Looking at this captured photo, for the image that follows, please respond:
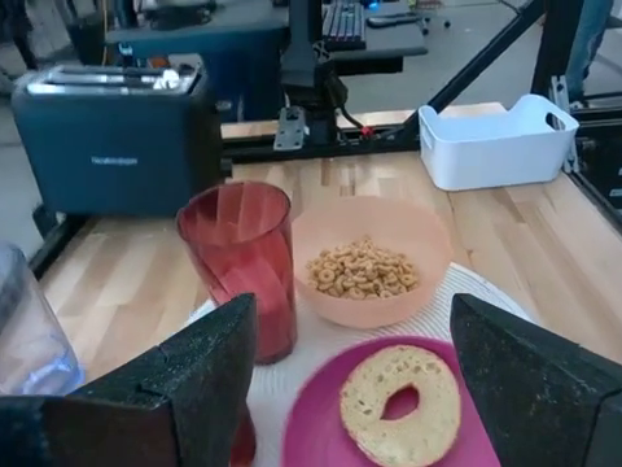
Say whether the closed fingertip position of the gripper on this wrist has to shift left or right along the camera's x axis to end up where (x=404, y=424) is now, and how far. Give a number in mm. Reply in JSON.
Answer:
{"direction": "right", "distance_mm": 60}

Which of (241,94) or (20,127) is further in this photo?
(241,94)

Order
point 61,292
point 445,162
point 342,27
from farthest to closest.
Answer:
point 342,27 → point 445,162 → point 61,292

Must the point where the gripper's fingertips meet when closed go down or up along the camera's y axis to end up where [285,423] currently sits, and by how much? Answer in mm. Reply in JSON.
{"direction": "down", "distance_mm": 127}

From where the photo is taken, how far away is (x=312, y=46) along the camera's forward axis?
62.1 cm

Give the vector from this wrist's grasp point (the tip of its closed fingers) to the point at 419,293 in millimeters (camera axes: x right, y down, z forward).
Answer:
(84, 33, 260)

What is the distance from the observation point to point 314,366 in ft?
1.289

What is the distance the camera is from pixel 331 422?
33.7 centimetres

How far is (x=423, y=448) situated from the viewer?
0.978 feet

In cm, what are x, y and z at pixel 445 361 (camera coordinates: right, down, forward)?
(11.6, 11.1, 35.9)

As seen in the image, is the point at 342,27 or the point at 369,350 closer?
the point at 369,350

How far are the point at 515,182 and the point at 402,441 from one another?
439 millimetres

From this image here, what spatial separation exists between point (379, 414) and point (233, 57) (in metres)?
0.970

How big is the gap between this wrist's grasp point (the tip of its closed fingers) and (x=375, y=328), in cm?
32.2

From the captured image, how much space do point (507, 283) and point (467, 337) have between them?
40.0 cm

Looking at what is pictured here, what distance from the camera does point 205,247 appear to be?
0.981 feet

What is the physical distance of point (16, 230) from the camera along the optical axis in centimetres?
234.3

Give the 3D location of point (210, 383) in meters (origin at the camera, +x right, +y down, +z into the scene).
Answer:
(-0.018, 0.026, 0.073)

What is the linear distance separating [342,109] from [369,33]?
0.545 m

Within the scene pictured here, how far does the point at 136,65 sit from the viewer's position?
3.511 feet

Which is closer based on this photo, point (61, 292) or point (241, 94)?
point (61, 292)

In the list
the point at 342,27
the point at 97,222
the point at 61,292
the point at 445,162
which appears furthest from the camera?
the point at 342,27

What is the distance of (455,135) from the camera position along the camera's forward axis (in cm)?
68.9

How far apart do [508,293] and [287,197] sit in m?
0.268

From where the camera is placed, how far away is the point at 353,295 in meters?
0.422

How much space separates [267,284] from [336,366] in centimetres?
9.8

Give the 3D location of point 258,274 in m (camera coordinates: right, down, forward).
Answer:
(-0.040, 0.031, 0.321)
